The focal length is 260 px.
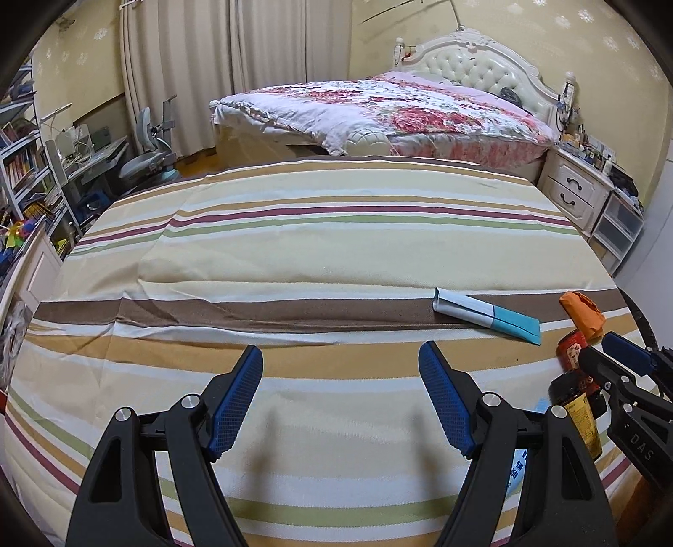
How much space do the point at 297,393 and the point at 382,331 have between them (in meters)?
0.066

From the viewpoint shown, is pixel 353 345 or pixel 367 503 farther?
pixel 353 345

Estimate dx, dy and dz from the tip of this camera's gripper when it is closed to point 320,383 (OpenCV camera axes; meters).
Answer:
(-0.011, 0.023, 0.010)

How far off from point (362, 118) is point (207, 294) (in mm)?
534

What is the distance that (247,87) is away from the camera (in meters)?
1.891

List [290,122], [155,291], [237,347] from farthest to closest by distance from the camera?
1. [290,122]
2. [155,291]
3. [237,347]

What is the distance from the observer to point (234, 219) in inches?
9.86

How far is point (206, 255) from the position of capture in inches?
8.38

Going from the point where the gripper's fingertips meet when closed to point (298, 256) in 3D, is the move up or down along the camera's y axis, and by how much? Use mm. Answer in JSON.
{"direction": "up", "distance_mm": 57}

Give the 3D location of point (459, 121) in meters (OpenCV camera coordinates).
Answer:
(0.390, -0.524, 0.652)

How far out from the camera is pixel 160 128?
1376mm

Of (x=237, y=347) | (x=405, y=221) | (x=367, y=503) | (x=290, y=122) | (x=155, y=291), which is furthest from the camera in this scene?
(x=290, y=122)

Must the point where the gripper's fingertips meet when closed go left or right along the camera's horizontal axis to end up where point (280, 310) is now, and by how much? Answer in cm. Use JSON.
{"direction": "left", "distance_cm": 4.1}

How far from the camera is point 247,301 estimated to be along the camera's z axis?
0.179 m

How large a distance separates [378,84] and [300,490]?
6.820 feet

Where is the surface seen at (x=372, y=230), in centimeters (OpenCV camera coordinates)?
(2.9, -4.8, 23.2)

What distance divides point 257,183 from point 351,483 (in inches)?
12.87

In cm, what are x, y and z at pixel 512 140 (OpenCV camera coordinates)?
(73.9, -60.9, 79.9)

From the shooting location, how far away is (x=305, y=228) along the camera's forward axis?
234 millimetres

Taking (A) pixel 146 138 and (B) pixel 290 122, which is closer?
(B) pixel 290 122

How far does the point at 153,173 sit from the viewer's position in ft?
4.905

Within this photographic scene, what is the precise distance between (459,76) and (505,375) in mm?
2566

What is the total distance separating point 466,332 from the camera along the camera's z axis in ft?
0.525

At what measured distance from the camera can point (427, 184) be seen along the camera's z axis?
0.295 metres

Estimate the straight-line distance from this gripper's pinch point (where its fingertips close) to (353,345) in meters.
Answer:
0.028

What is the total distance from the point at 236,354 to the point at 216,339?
0.062 feet

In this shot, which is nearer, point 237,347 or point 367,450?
point 367,450
